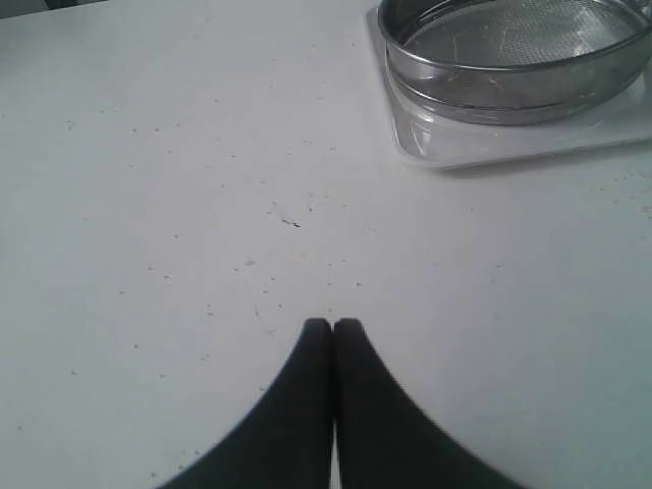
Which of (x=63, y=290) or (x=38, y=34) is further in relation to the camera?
(x=38, y=34)

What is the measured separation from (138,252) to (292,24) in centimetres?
32.0

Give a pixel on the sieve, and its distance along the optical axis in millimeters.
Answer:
[514,56], 412 millimeters

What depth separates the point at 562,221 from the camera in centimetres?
29.3

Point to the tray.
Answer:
(479, 143)

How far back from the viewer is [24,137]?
44.9 cm

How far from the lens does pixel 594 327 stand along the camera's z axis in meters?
0.24

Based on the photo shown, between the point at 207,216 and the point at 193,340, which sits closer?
the point at 193,340

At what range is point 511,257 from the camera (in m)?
0.28

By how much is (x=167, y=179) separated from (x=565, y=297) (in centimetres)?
27.7

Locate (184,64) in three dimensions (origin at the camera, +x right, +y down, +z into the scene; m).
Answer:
(-0.140, -0.158, 0.505)

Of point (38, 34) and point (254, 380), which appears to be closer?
point (254, 380)

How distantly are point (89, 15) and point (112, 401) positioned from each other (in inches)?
21.72

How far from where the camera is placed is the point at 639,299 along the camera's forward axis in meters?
0.25

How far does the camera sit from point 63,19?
0.64 metres

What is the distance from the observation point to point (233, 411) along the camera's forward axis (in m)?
0.24

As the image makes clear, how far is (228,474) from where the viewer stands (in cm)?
6.1

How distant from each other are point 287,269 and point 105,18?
49.1 centimetres

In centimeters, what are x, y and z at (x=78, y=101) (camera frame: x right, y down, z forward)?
(-23.4, -11.5, 48.2)
